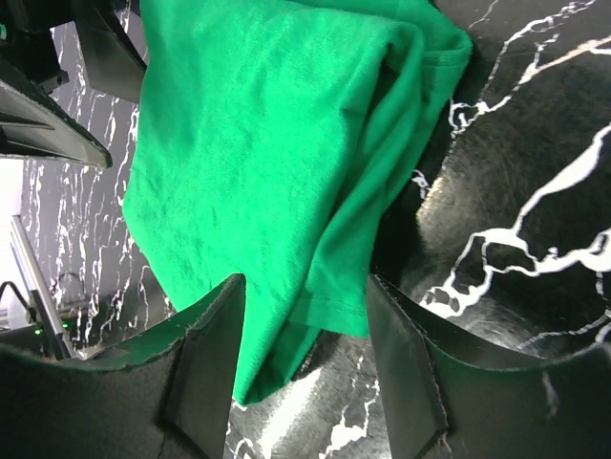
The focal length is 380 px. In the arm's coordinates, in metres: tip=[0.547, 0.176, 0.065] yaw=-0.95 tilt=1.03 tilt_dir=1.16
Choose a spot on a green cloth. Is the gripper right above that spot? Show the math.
Green cloth: at (289, 114)
Spot straight below the gripper: (345, 273)
Error right in the picture ~ -0.022 m
Error up in the picture ~ 0.074 m
Picture right, in the arm's axes = (cos(yaw), sin(yaw)) = (cos(-0.95), sin(-0.95)) = (0.582, -0.813)
Picture up, in the arm's axes = (-sin(yaw), cos(yaw)) = (0.813, 0.582)
Move = error right * picture right + error up * picture up = -0.022 * (0.582, -0.813) + 0.074 * (0.813, 0.582) = (0.047, 0.061) m
Goal = tip + move = (0.547, 0.176) + (0.047, 0.061) = (0.594, 0.237) m
Distance to move = sqrt(0.047**2 + 0.061**2) = 0.077 m
Lined up (within 0.02 m)? 0.077 >= 0.02, so no
